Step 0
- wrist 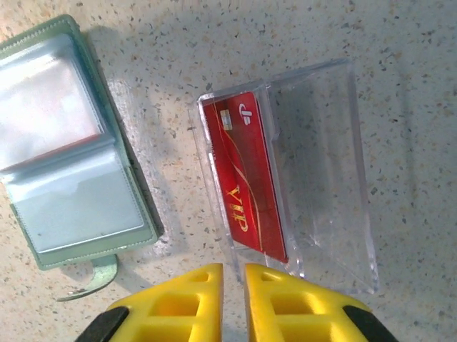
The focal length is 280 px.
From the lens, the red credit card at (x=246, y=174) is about 15.0 cm away.
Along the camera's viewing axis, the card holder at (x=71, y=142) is 18.3 cm out.
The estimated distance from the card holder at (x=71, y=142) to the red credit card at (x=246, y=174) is 12.0 cm.
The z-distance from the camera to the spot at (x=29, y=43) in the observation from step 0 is 18.0 cm.
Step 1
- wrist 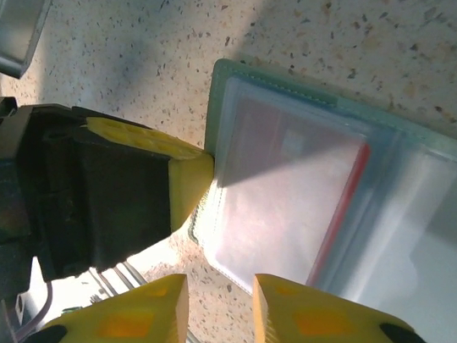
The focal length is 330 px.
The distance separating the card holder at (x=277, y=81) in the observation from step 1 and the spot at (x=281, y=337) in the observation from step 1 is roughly 10.4 cm.
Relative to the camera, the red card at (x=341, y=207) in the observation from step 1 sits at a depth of 12.0 cm.
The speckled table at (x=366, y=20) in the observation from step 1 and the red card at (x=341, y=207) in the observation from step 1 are 6.4 cm apart.
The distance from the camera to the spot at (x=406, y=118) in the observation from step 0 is 16.5 cm.
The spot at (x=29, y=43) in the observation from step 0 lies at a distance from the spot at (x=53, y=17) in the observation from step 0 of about 2.3 cm.
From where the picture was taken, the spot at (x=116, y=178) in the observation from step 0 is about 19.2 cm away.
